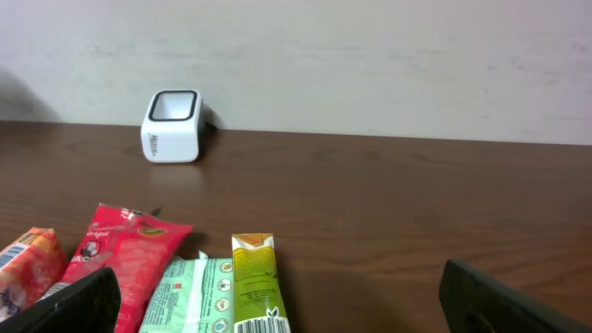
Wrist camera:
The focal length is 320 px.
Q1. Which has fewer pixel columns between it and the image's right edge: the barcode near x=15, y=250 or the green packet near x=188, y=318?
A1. the green packet

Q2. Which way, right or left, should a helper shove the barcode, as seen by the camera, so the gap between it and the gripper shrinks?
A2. right

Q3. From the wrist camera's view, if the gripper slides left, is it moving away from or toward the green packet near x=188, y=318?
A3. toward

